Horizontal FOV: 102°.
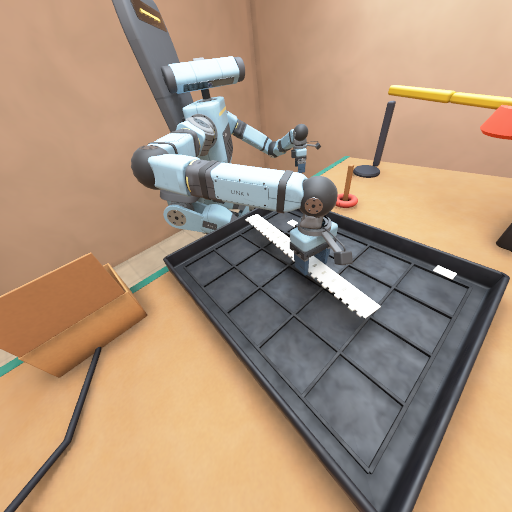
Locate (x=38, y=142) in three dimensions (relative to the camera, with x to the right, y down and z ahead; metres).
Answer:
(-1.353, -0.706, 1.290)

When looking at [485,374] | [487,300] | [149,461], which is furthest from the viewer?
[487,300]

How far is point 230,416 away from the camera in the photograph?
0.35 metres

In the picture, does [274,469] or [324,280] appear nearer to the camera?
[274,469]

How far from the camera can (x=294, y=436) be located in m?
0.33

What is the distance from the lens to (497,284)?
0.44 metres

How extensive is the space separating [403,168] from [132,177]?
1898 mm

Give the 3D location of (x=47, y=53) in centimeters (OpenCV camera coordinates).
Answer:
(-118.8, -115.3, 118.1)

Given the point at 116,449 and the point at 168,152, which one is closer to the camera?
the point at 116,449

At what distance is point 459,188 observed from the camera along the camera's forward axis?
2.667 feet

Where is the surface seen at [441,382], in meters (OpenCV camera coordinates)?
(0.312, 0.213, 0.349)

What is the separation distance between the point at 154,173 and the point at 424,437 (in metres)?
0.67

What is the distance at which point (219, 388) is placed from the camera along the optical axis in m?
0.39

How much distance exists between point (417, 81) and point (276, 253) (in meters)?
1.68

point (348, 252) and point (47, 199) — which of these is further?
point (47, 199)

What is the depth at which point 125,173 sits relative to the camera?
1.68 meters

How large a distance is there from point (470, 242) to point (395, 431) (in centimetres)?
57.6

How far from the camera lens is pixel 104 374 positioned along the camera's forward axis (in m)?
0.43

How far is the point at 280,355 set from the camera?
0.41 metres

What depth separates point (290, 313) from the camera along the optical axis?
1.552 feet

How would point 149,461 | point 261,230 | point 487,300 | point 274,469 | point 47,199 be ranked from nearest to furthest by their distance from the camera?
point 274,469
point 149,461
point 487,300
point 261,230
point 47,199

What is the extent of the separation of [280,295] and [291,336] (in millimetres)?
110

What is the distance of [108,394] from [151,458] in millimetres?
154
